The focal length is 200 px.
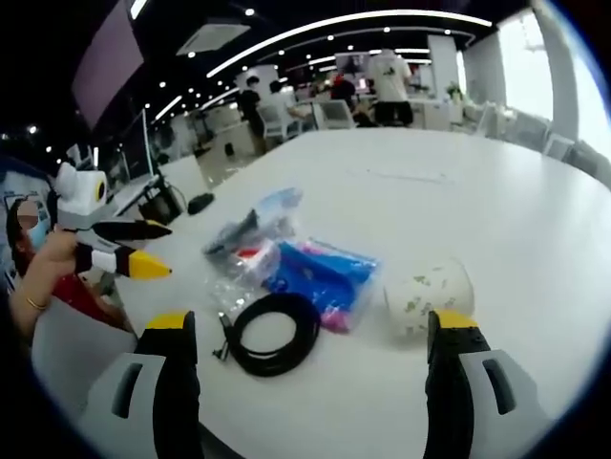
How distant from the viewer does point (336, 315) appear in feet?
0.660

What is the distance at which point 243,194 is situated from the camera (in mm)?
543

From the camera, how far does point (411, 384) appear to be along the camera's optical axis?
0.126m

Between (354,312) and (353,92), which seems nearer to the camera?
(354,312)

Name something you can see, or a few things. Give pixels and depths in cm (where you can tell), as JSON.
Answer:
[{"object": "pale paper cup", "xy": [430, 295], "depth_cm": 14.5}, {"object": "coiled black cable", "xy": [276, 331]}, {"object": "blue plastic packet", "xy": [325, 276], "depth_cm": 23.9}]

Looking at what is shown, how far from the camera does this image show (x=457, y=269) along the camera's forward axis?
14.4 cm

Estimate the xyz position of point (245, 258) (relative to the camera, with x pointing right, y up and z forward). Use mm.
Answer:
(-81, -42, 247)

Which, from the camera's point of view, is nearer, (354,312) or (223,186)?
(354,312)

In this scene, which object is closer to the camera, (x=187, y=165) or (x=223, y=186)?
(x=223, y=186)

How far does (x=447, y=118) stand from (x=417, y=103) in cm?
47.3

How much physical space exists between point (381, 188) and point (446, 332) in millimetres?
382

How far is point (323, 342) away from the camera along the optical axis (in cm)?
18.8

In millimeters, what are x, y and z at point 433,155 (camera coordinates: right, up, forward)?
(391, 221, 524)

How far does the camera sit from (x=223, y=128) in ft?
14.739

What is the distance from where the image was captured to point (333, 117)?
2248 millimetres

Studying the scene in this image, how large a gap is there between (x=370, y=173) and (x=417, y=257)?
293 mm

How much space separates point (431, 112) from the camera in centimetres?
212.6

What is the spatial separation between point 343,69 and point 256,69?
302.1 centimetres
